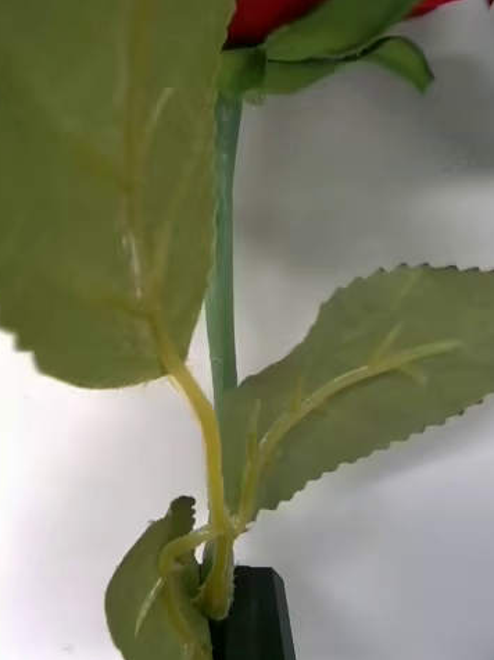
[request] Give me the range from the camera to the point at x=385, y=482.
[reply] The depth is 11.8 cm.
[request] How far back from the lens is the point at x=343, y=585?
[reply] About 11.8 cm from the camera.
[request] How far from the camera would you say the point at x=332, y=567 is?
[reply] 11.8 cm or so.
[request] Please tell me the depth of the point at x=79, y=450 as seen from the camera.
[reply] I'd say 12.0 cm.
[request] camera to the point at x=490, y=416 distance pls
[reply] Close to 11.8 cm.
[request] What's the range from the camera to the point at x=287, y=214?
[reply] It's about 12.0 cm away.
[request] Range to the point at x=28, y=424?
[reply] Estimated at 12.0 cm.
